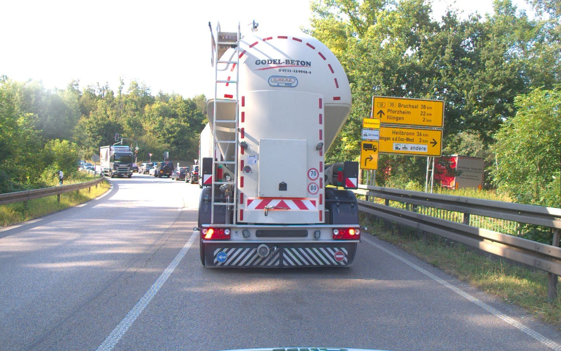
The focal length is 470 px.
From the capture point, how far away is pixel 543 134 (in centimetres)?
1456

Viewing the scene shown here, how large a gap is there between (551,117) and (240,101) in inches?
442

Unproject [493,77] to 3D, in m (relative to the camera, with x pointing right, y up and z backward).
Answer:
(10.50, 4.56, -23.78)

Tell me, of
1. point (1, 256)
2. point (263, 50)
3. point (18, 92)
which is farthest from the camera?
point (18, 92)

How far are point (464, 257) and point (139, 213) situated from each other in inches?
469

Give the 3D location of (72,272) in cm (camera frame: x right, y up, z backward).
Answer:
(-318, -142, -708)

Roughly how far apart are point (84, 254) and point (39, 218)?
776cm

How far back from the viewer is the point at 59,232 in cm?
1152

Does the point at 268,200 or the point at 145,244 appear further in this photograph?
the point at 145,244

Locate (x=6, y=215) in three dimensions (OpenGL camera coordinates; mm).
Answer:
(-8231, -1207, -13922)

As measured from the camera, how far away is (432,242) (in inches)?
376

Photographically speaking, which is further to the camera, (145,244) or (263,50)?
(145,244)

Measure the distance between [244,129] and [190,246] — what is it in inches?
132

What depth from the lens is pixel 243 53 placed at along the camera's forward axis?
7.52m

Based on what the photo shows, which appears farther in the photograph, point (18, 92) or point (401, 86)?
point (18, 92)

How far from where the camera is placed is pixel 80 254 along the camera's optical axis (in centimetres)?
861

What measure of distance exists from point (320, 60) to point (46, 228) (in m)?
9.02

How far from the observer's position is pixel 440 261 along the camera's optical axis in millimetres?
7995

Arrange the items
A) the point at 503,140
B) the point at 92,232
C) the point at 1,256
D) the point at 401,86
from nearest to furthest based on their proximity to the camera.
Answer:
the point at 1,256, the point at 92,232, the point at 503,140, the point at 401,86

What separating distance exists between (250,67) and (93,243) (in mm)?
5196

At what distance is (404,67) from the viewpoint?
23056mm

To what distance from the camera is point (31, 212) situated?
15.7 meters

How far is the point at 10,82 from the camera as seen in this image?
152ft
